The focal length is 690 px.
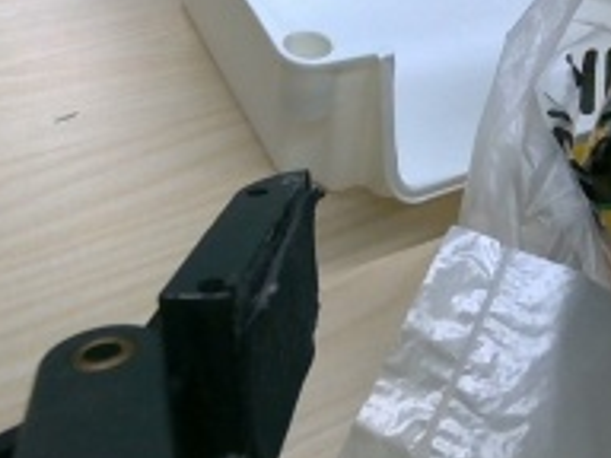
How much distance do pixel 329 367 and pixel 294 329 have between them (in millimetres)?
151

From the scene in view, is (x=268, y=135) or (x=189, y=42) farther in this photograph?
(x=189, y=42)

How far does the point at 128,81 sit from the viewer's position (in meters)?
0.32

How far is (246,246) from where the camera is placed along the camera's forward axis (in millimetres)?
82

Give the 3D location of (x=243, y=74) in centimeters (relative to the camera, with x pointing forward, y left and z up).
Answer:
(28.2, 2.4, 6.2)

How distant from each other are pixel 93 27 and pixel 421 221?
0.19 m

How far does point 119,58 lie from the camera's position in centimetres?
33.2

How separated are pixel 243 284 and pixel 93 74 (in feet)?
0.90

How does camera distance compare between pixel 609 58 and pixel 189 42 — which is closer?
pixel 609 58

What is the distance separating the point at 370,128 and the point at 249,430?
0.591 ft

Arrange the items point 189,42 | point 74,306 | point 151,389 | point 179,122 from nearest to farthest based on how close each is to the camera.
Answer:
point 151,389, point 74,306, point 179,122, point 189,42

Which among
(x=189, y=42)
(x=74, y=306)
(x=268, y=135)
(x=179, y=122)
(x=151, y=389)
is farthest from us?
(x=189, y=42)

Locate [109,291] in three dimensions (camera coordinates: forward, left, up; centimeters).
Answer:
(25.3, 6.4, -2.0)

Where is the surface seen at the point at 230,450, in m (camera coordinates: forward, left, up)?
(0.079, 0.007, -0.024)

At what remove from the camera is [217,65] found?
324mm

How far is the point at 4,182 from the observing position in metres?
0.28

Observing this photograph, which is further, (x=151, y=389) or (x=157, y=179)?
(x=157, y=179)

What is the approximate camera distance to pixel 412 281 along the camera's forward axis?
10.23 inches

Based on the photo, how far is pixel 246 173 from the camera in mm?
290

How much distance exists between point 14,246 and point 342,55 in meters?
0.14

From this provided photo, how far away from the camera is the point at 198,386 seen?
0.249ft

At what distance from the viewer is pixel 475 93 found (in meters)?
0.33

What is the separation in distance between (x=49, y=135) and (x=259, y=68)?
0.330 feet
